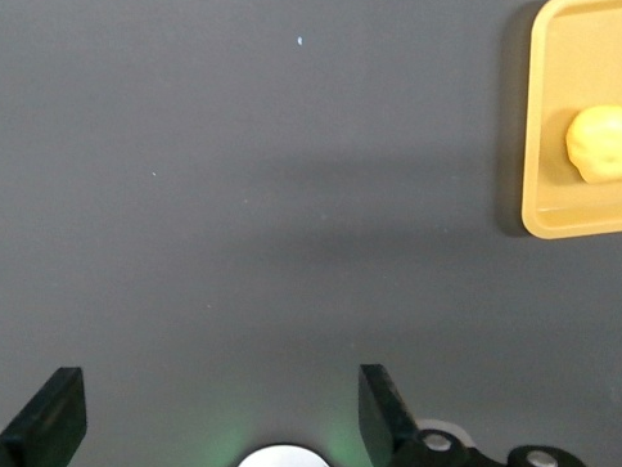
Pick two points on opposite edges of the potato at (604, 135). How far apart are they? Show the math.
Real span ≈ 8.1 cm
Opposite edges: (601, 106), (611, 180)
Span in the image = √((611 − 601)² + (180 − 106)²) = 75 px
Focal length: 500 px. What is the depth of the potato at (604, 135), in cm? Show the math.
Distance from the camera = focal length × real span / span in the image = 500 × 8.1 / 75 = 54.0 cm
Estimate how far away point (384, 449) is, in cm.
12.1
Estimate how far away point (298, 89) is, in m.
0.546
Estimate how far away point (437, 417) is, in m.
0.697
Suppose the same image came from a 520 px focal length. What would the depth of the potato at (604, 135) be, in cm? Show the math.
Distance from the camera = focal length × real span / span in the image = 520 × 8.1 / 75 = 56.2 cm
